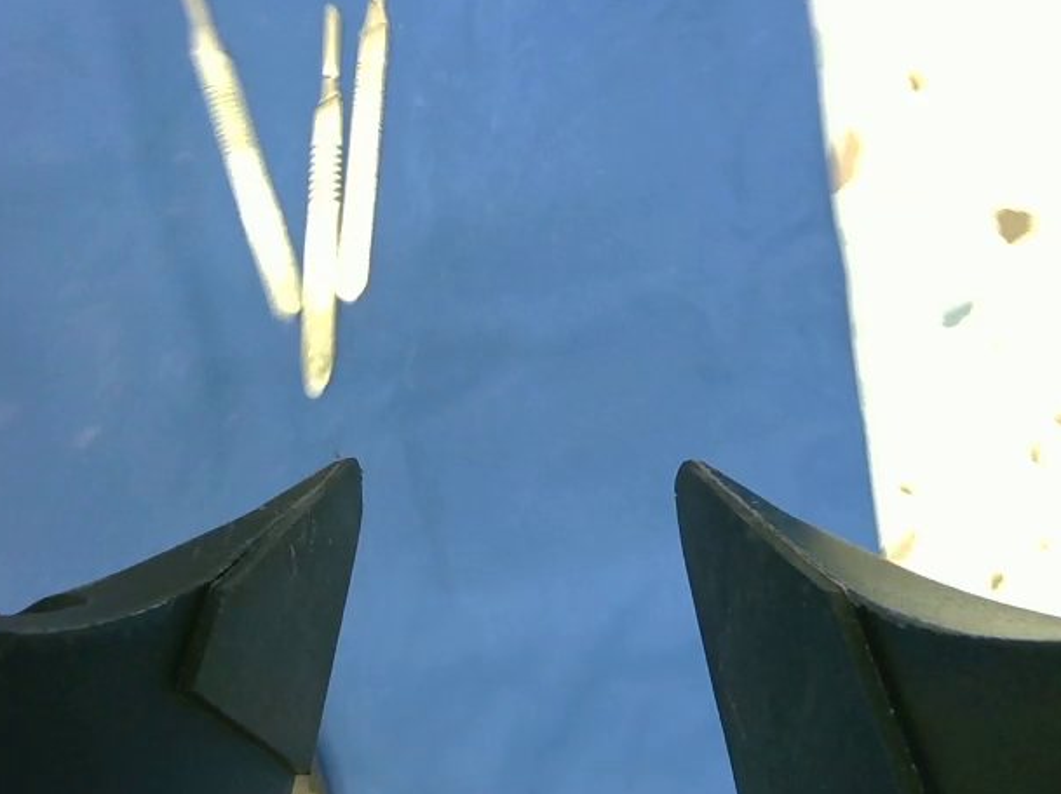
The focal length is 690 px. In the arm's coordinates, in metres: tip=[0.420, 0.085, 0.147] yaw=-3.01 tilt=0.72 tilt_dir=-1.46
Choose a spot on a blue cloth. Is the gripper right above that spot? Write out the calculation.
Blue cloth: at (601, 305)
Spot straight below the gripper: (516, 393)
Error right in the picture ≈ 0.033 m
Error up in the picture ≈ 0.034 m
Picture right, in the arm's axes = (cos(yaw), sin(yaw)) = (cos(-3.01), sin(-3.01)) = (-0.991, -0.131)
Picture up, in the arm's axes = (-sin(yaw), cos(yaw)) = (0.131, -0.991)
Move = error right × picture right + error up × picture up = 0.033 × (-0.991, -0.131) + 0.034 × (0.131, -0.991) = (-0.028, -0.038) m
New position = tip + move = (0.420, 0.085) + (-0.028, -0.038) = (0.392, 0.047) m
Length of the move = √((-0.028)² + (-0.038)²) = 0.047 m
Lined up (within 0.02 m)? 0.047 ≥ 0.02, so no
